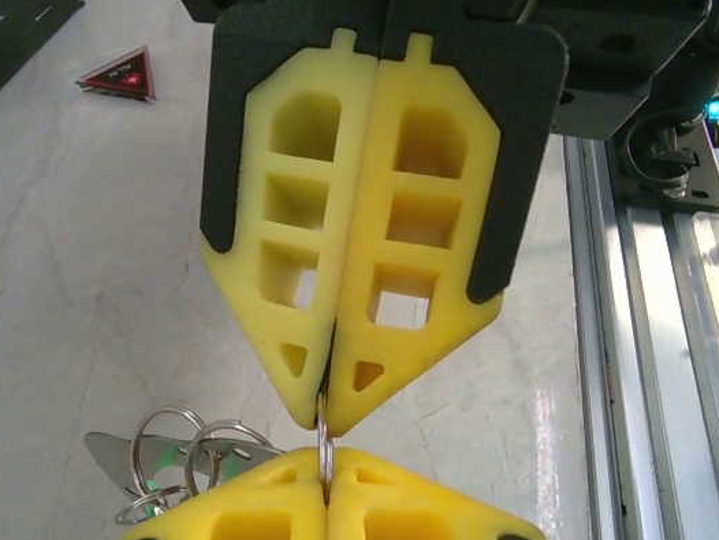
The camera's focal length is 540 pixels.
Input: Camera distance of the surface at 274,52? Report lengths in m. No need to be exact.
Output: 0.08m
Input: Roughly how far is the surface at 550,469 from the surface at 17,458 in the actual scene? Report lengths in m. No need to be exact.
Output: 0.27m
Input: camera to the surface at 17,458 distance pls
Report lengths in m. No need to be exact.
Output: 0.25m
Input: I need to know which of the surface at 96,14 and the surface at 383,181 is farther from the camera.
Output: the surface at 96,14
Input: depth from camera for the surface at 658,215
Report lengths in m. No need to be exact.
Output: 0.37m
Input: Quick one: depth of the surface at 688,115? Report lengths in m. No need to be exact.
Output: 0.39m
